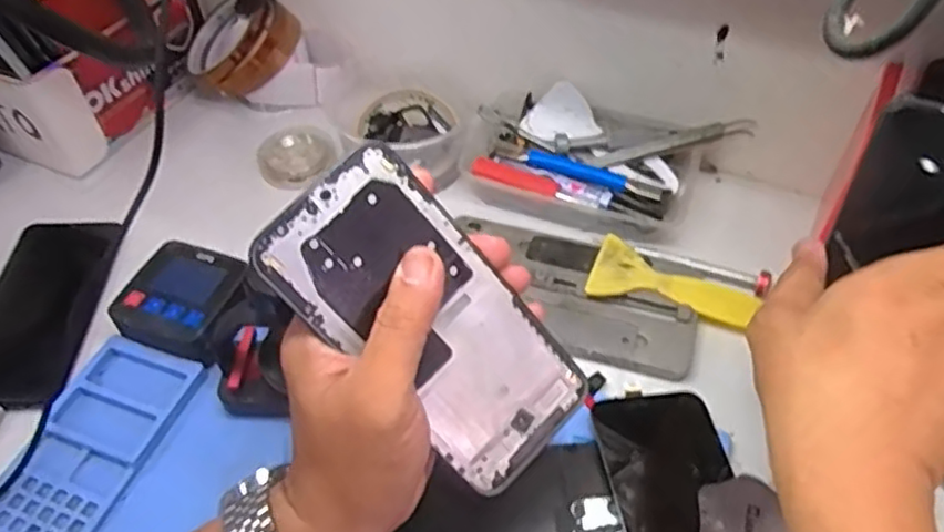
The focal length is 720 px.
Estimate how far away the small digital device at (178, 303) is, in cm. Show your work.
Edge pixels: (109, 315), (246, 263)
Physical size: about 9.5 cm
Size in pixels = sqrt((246 - 109)^2 + (315 - 263)^2) = 147 px
Distance from the camera = focal length * physical size / size in pixels = 720 * 9.5 / 147 = 46.5 cm
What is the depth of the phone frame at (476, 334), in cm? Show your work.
Edge pixels: (304, 191), (545, 444)
Physical size: about 15.2 cm
Size in pixels = sqrt((545 - 304)^2 + (444 - 191)^2) = 349 px
Distance from the camera = focal length * physical size / size in pixels = 720 * 15.2 / 349 = 31.4 cm
